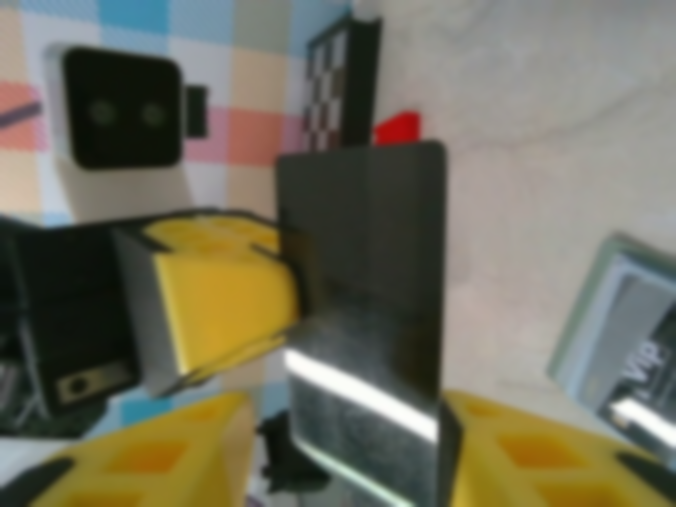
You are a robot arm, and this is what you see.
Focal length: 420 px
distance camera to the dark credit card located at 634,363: 22.4 centimetres
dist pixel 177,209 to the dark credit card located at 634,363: 24.7 centimetres
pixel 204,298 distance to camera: 10.7 centimetres
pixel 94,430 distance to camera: 66.3 centimetres
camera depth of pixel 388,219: 8.1 centimetres
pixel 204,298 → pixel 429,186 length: 6.5 centimetres
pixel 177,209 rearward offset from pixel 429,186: 10.1 centimetres
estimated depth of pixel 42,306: 13.4 centimetres
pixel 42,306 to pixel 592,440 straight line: 15.3 centimetres
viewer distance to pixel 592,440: 6.6 centimetres
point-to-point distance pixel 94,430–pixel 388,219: 76.2 centimetres
